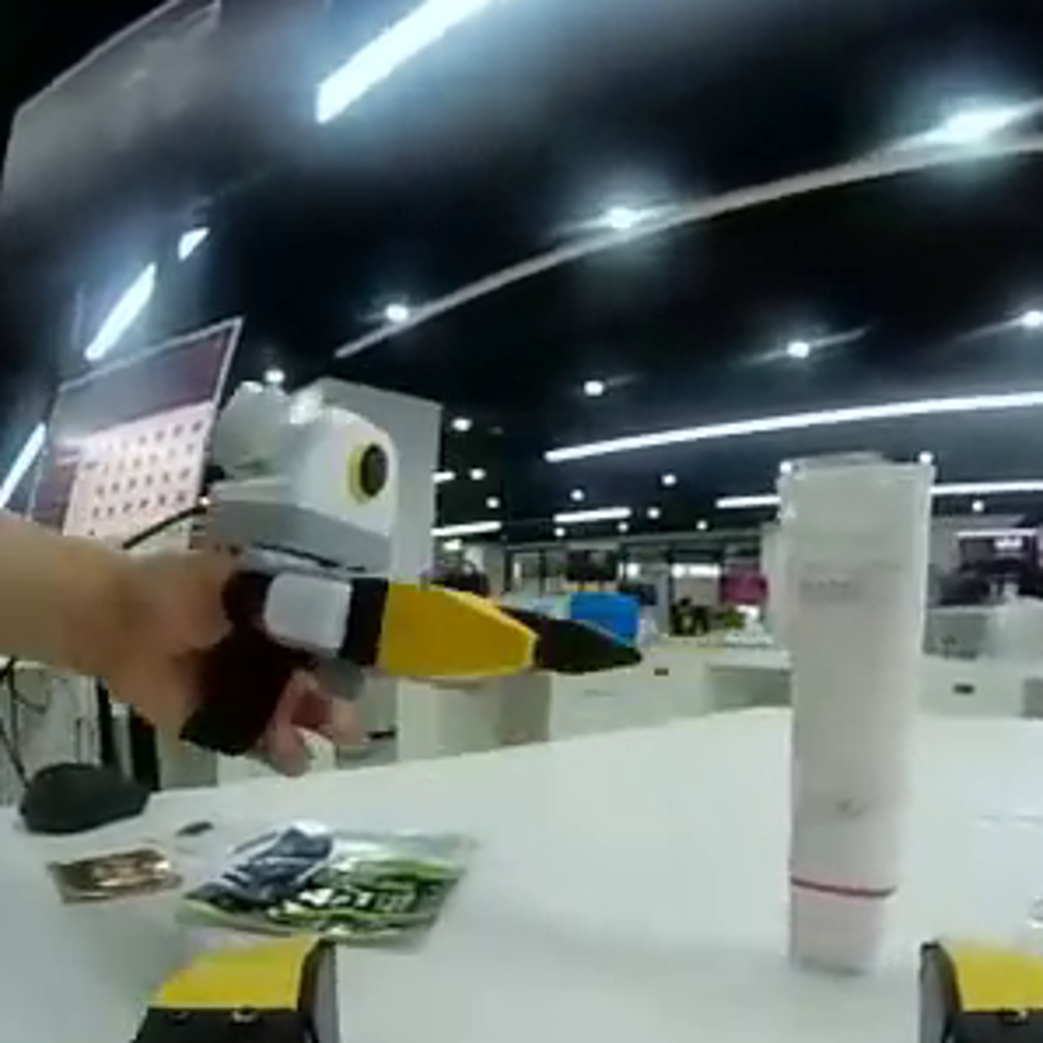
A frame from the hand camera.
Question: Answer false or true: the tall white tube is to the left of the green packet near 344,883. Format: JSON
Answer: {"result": "false"}

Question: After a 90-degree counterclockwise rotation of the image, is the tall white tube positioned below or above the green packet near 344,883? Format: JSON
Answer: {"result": "above"}

